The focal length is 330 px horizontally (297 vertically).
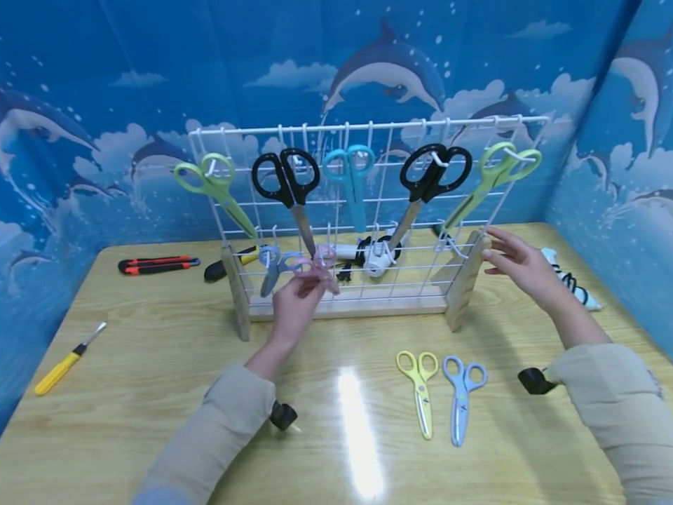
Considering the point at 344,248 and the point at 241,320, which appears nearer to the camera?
the point at 241,320

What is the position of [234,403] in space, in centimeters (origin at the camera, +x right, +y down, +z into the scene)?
(-11.3, 18.5, 35.9)

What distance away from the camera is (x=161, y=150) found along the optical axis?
555 millimetres

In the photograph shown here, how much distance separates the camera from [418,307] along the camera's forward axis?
598 mm

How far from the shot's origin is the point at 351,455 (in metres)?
0.438

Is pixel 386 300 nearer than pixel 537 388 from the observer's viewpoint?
No

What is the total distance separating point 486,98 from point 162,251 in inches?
26.83

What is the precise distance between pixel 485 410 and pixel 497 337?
0.455 ft

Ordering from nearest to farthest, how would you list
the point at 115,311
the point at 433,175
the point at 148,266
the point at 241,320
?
1. the point at 433,175
2. the point at 241,320
3. the point at 115,311
4. the point at 148,266

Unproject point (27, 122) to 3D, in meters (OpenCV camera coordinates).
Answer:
(-0.489, -0.230, 0.484)

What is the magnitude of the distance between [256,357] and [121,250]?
477mm

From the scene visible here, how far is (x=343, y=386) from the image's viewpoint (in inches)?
19.86

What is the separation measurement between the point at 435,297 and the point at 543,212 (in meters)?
0.401

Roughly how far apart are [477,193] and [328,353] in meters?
0.344

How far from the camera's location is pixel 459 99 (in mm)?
570

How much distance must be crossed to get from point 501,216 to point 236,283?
60.9 cm

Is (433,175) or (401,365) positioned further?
(401,365)

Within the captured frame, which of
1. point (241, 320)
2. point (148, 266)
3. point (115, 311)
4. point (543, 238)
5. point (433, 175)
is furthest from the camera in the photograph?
point (543, 238)

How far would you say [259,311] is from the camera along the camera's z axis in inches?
22.61

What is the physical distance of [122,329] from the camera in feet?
1.813

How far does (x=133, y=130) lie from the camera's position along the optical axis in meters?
0.524

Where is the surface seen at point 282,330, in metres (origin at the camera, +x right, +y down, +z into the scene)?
(-0.068, 0.110, 0.417)

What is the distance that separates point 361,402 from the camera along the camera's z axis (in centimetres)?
48.8
